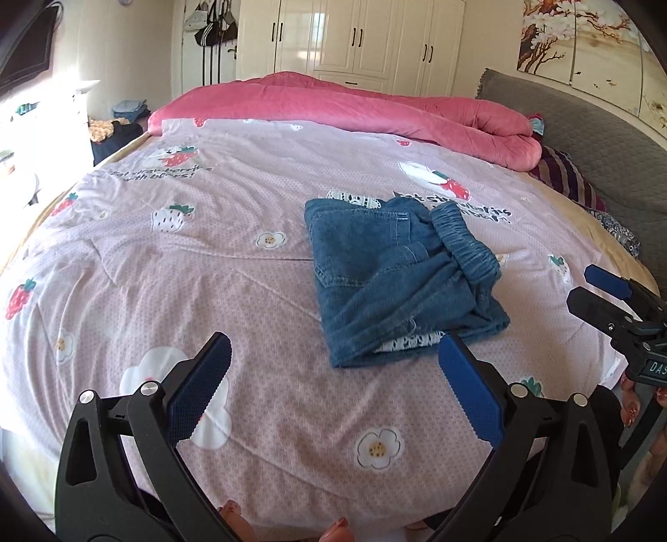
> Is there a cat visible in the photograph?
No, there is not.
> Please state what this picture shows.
The picture shows black grippers with blue pads in front of a folded denim garment on a bed in a bedroom.
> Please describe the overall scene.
The scene is a bedroom with a bed covered by a pale pink bedspread, on which a folded blue denim garment lies. A bright pink blanket is gathered along the far part of the bed, and a grey padded headboard stands to the right. White cabinets are in the background, and black gripper jaws with blue pads extend into the foreground.
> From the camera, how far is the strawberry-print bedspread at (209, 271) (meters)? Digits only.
0.24
